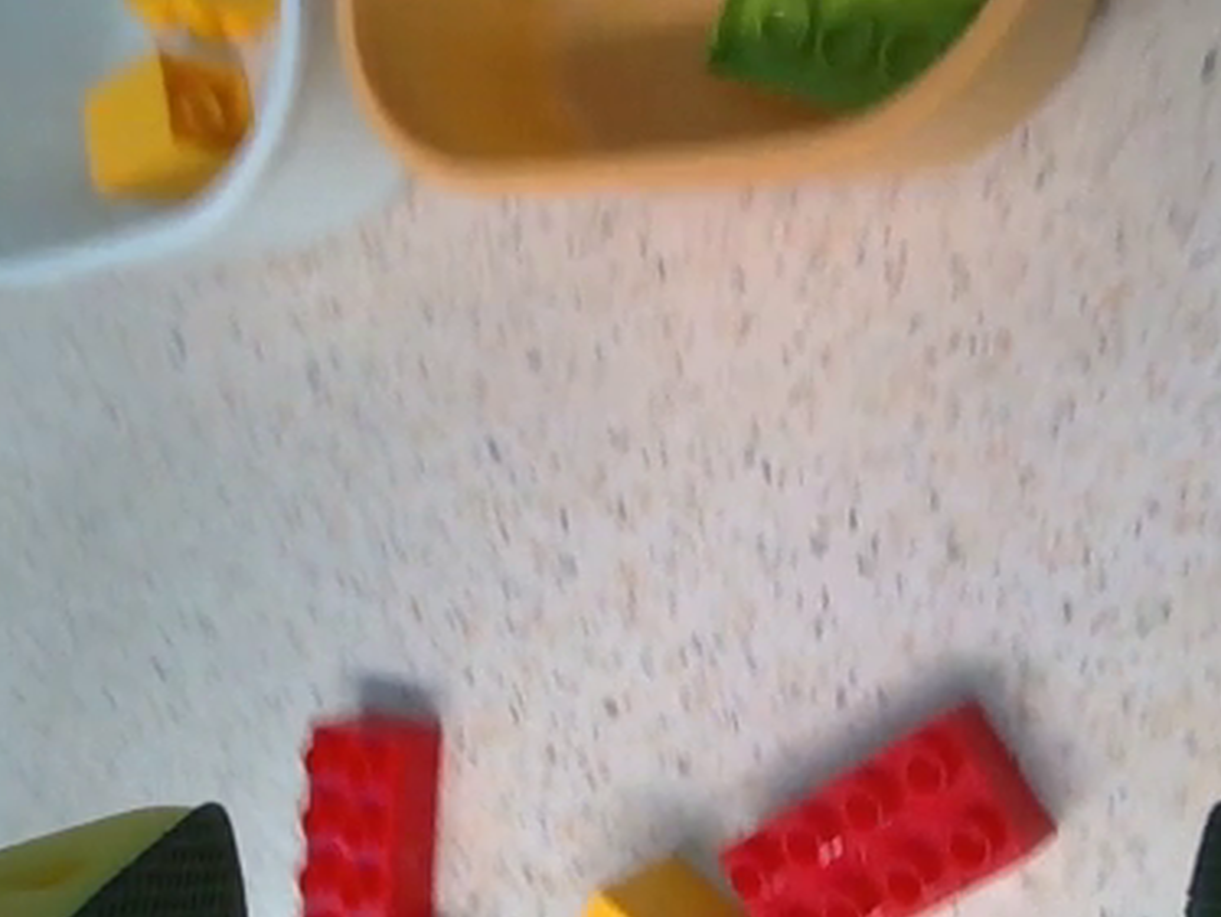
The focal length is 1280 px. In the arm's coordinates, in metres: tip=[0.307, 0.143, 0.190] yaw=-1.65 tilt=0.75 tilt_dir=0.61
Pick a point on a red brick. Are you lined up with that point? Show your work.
Red brick: pixel (886, 840)
Where the gripper would land if lowered straight down: (1194, 645)
Gap right in the image: about -0.057 m
Gap up in the image: about -0.040 m
Image right, in the arm's axes = (cos(yaw), sin(yaw)) = (cos(-1.65), sin(-1.65)) = (-0.079, -0.997)
Image up, in the arm's axes = (-sin(yaw), cos(yaw)) = (0.997, -0.079)
Move = gap right * image right + gap up * image up = -0.057 * (-0.079, -0.997) + (-0.040) * (0.997, -0.079) = (-0.035, 0.060) m
Goal = tip + move = (0.307, 0.143) + (-0.035, 0.060) = (0.272, 0.203) m
Distance to move = sqrt((-0.035)^2 + 0.060^2) = 0.069 m
Lined up (within 0.02 m)? 0.069 >= 0.02, so no
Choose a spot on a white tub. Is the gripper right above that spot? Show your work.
White tub: pixel (40, 220)
Where the gripper would land if lowered straight down: (1194, 645)
Gap right in the image: about -0.309 m
Gap up in the image: about 0.116 m
Image right, in the arm's axes = (cos(yaw), sin(yaw)) = (cos(-1.65), sin(-1.65)) = (-0.079, -0.997)
Image up, in the arm's axes = (-sin(yaw), cos(yaw)) = (0.997, -0.079)
Move = gap right * image right + gap up * image up = -0.309 * (-0.079, -0.997) + 0.116 * (0.997, -0.079) = (0.140, 0.299) m
Goal = tip + move = (0.307, 0.143) + (0.140, 0.299) = (0.447, 0.442) m
Distance to move = sqrt(0.140^2 + 0.299^2) = 0.330 m
Lined up (within 0.02 m)? 0.330 >= 0.02, so no
